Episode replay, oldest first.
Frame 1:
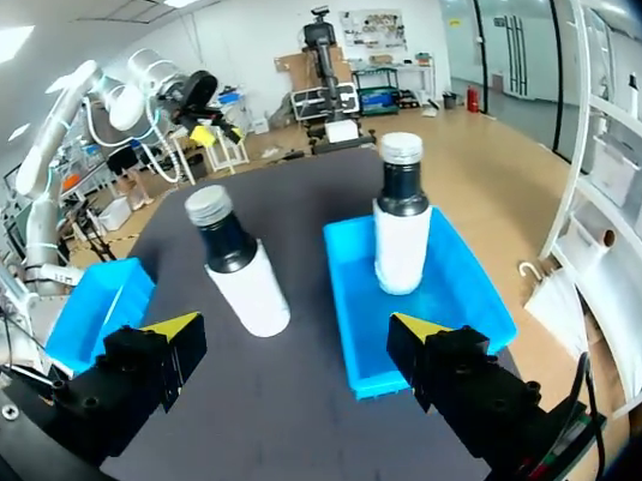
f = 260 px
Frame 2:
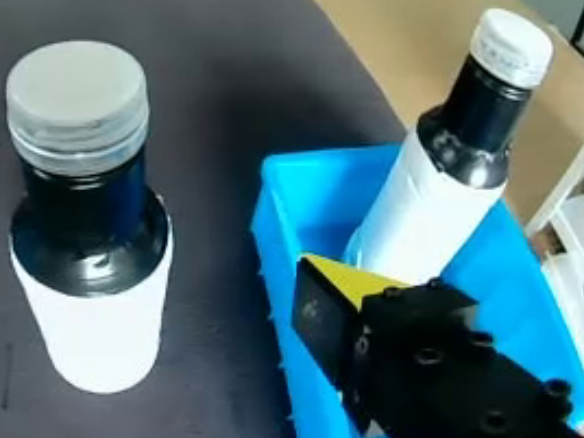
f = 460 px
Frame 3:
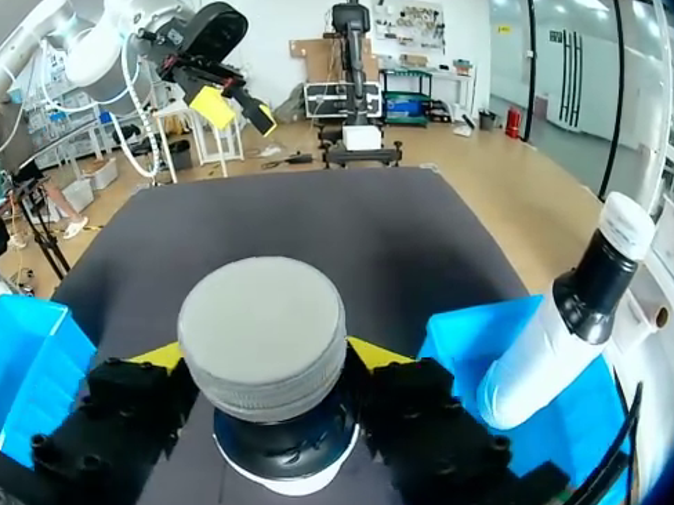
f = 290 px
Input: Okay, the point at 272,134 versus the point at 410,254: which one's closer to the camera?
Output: The point at 410,254.
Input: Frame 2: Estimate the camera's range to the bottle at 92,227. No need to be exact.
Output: Approximately 5 in.
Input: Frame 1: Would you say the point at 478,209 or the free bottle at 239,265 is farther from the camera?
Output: The point at 478,209.
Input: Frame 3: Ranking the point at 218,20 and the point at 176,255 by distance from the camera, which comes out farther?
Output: The point at 176,255.
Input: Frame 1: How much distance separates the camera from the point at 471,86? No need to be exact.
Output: Approximately 126 in.
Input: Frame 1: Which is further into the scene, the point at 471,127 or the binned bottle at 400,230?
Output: The point at 471,127.
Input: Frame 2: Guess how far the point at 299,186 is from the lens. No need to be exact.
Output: Approximately 12 in.
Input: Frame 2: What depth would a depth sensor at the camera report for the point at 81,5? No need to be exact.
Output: Approximately 19 in.
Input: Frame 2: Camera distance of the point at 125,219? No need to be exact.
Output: Approximately 5 in.
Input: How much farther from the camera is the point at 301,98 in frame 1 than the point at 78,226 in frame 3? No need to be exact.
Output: 60 in.
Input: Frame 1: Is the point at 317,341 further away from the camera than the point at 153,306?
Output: No.
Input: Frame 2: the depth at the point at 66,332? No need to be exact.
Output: Approximately 7 in.
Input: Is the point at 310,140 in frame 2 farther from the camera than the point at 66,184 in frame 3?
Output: No.
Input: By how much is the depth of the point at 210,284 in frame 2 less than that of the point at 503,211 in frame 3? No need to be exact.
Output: 65 in.
